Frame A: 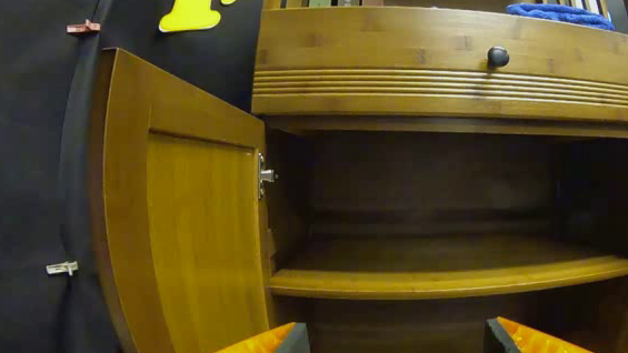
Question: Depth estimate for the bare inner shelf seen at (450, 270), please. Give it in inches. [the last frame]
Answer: 18 inches.

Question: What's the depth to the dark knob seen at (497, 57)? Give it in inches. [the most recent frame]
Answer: 13 inches.

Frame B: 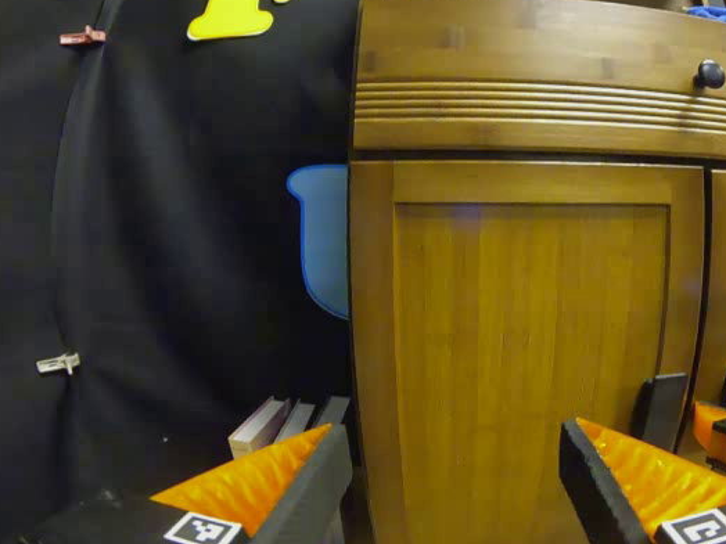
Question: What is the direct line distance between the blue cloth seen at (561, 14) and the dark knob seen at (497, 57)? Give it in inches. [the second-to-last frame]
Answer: 9 inches.

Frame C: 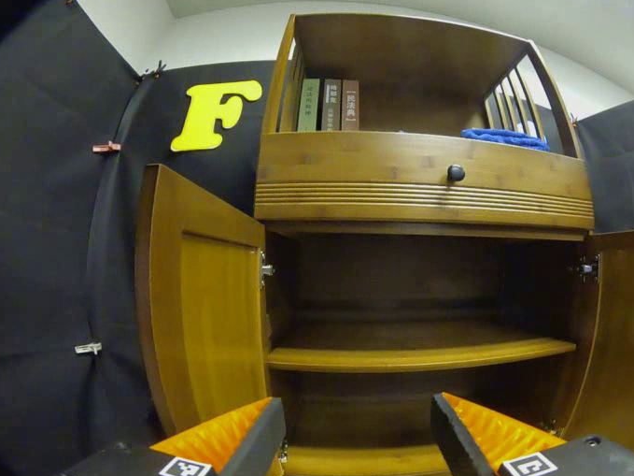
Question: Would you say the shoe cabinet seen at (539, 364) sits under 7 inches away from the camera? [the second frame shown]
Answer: No.

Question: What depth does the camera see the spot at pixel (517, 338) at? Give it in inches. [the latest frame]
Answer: 17 inches.

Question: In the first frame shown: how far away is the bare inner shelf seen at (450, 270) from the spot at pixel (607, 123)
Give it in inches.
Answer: 12 inches.

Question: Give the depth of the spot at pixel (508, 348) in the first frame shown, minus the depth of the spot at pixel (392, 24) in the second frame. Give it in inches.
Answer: -8 inches.

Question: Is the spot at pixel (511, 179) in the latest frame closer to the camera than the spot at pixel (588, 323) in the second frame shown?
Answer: No.

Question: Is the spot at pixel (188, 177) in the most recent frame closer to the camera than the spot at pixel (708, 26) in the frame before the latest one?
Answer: No.

